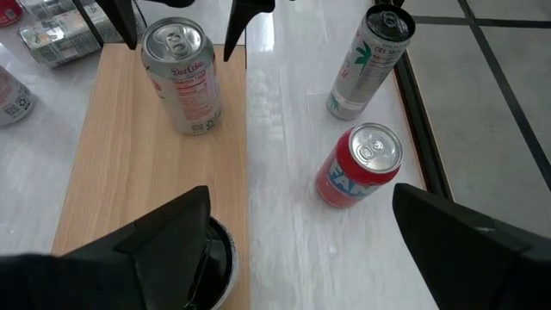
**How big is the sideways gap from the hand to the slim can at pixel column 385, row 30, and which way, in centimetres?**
10.3 cm right.

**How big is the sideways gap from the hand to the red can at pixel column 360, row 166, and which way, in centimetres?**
6.7 cm right.

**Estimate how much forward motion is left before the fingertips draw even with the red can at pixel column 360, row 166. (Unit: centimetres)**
14.6 cm.

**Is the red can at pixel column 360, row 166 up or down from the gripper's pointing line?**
Down.

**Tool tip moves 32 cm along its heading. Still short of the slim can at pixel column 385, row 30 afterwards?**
No.

